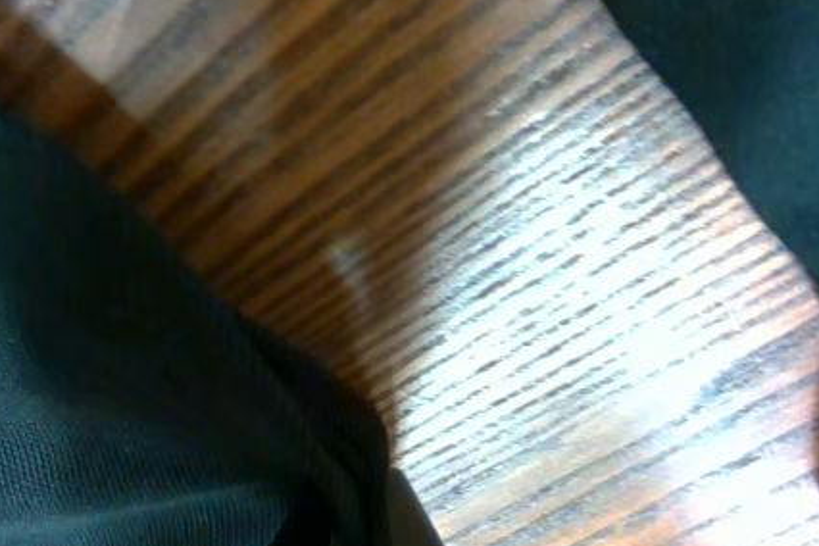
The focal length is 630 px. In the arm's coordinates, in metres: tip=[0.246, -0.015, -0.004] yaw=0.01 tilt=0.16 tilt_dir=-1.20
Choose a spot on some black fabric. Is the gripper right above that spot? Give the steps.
Black fabric: at (798, 25)
Where the gripper would land: (353, 474)
Gap right in the image ≈ 0.045 m
Gap up in the image ≈ 0.068 m
Image right, in the arm's axes = (cos(yaw), sin(yaw)) = (cos(0.01), sin(0.01)) = (1.000, 0.010)
Image up, in the arm's axes = (-sin(yaw), cos(yaw)) = (-0.010, 1.000)
Move = gap right × image right + gap up × image up = 0.045 × (1.000, 0.010) + 0.068 × (-0.010, 1.000) = (0.044, 0.068) m
Goal = tip + move = (0.246, -0.015) + (0.044, 0.068) = (0.290, 0.053) m
Distance to move = √(0.044² + 0.068²) = 0.081 m
Lined up (within 0.02 m)? 0.081 ≥ 0.02, so no
